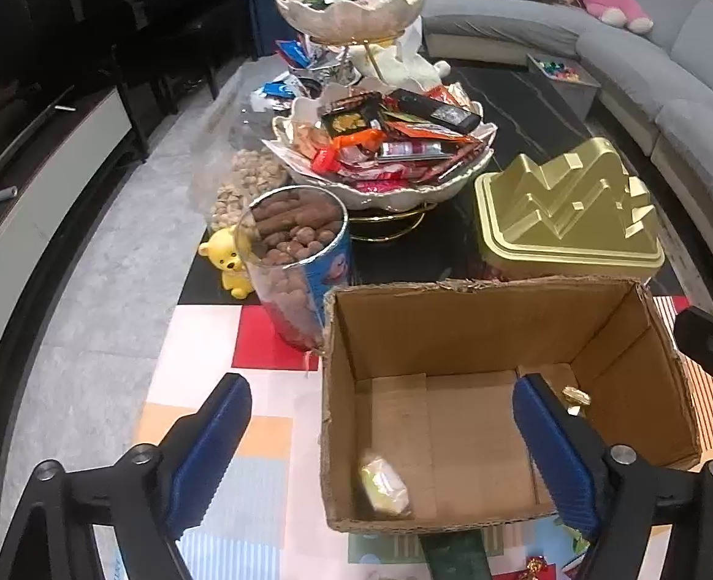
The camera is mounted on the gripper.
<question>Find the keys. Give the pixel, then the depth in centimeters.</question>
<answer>Keys not visible</answer>
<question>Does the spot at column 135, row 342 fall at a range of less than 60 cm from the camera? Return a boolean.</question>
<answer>False</answer>
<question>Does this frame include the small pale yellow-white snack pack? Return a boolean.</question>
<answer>True</answer>
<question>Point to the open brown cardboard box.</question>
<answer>column 485, row 326</answer>
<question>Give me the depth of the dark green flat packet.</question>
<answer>Approx. 24 cm</answer>
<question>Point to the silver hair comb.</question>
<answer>No silver hair comb visible</answer>
